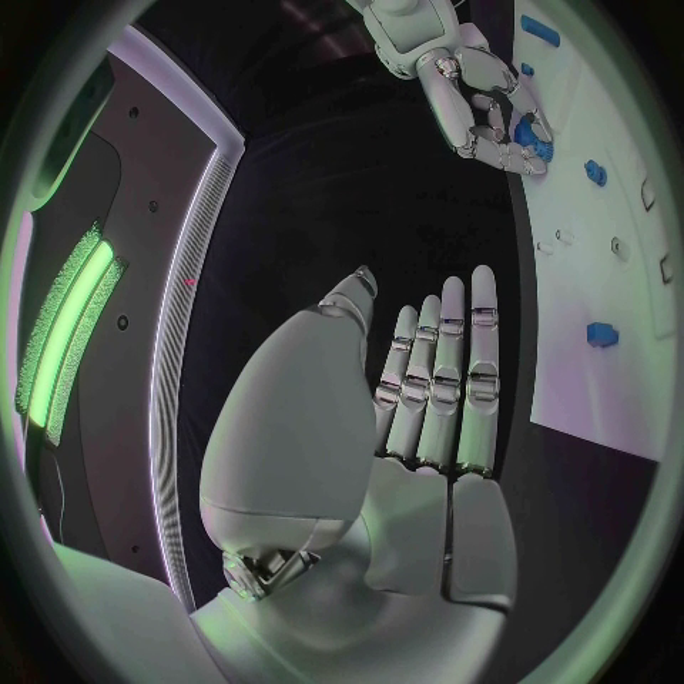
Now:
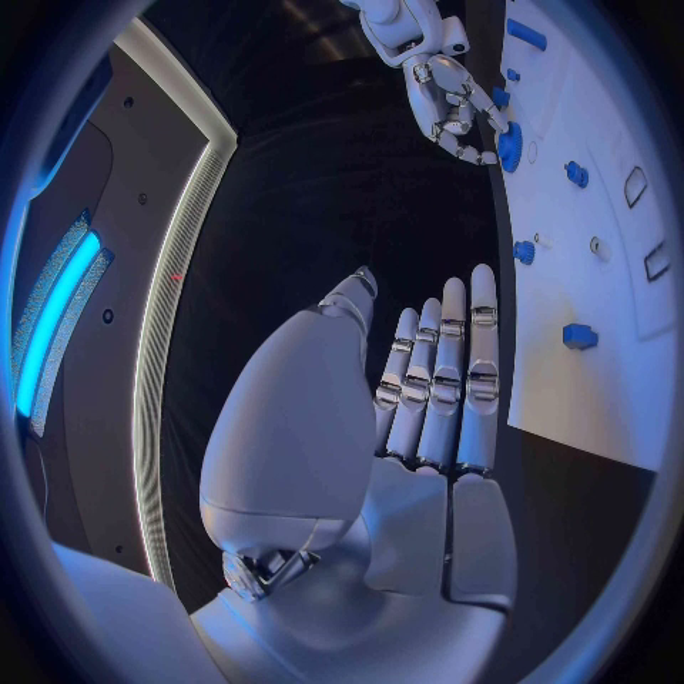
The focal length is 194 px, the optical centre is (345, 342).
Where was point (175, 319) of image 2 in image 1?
[190, 323]
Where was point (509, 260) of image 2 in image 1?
[529, 255]
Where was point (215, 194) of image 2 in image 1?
[225, 198]
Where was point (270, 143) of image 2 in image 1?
[278, 144]
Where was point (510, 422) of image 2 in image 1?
[533, 419]
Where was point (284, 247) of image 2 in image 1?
[297, 247]
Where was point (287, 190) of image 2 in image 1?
[297, 190]
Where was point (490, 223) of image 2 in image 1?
[504, 216]
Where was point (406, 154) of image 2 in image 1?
[417, 149]
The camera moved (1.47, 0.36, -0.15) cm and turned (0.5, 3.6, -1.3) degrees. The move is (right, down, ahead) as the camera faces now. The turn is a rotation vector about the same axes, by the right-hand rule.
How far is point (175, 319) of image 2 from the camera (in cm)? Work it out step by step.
Match in image 1: (190, 323)
Lens distortion: too large to triangulate
Depth by eye ≈ 94.9 cm
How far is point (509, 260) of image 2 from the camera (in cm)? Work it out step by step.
Match in image 1: (529, 255)
Lens distortion: too large to triangulate
Depth by eye ≈ 21.1 cm
